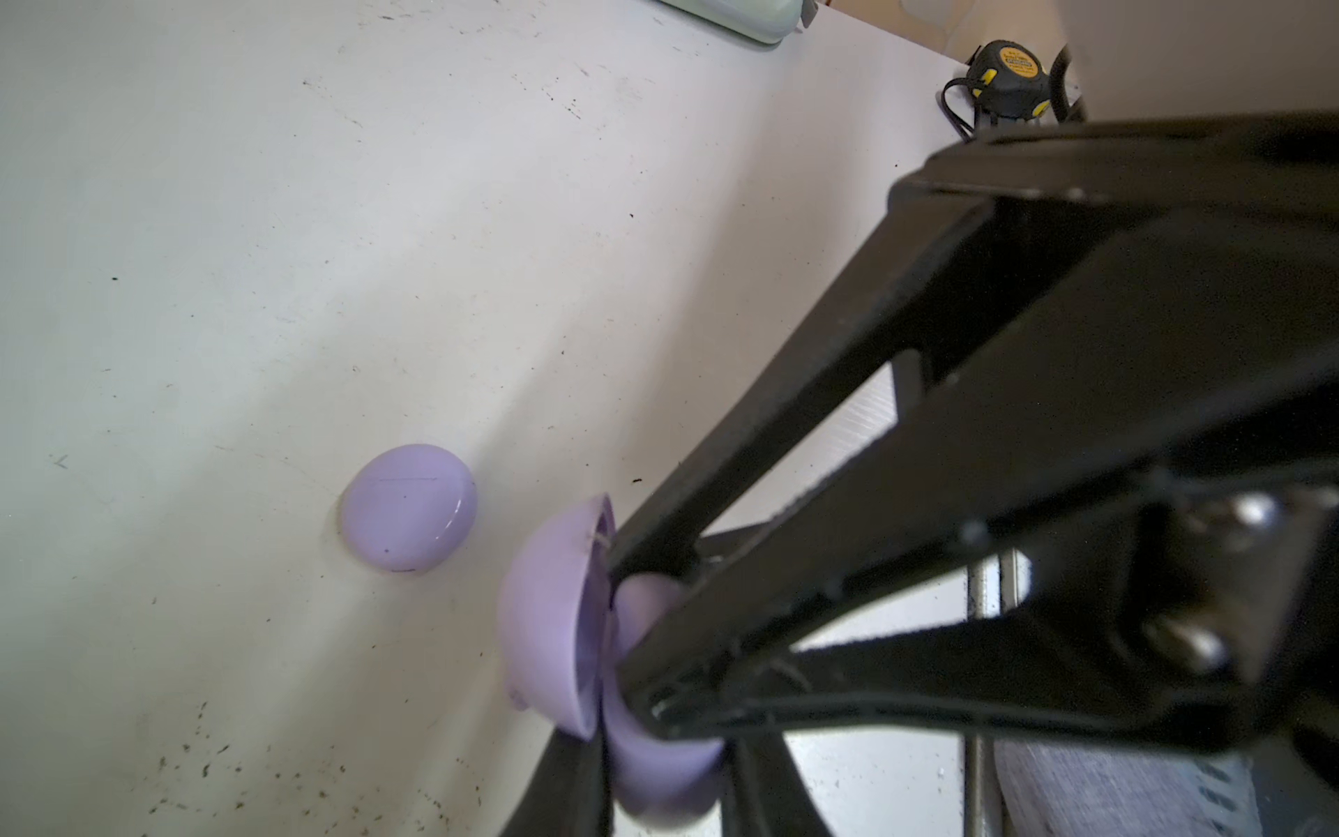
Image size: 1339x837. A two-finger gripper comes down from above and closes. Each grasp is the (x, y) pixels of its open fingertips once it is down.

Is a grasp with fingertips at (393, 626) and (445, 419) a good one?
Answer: Yes

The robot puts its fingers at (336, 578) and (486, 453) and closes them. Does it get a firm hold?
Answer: Yes

